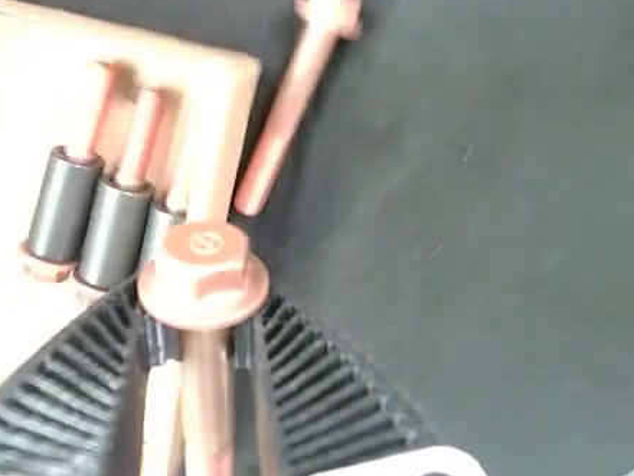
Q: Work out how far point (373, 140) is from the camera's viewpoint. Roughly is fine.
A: Around 19 centimeters
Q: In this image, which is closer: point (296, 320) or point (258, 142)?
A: Point (296, 320)
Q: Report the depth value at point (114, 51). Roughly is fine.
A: Around 19 centimeters
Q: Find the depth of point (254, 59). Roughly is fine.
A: Around 19 centimeters
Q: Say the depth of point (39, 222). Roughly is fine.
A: Around 20 centimeters
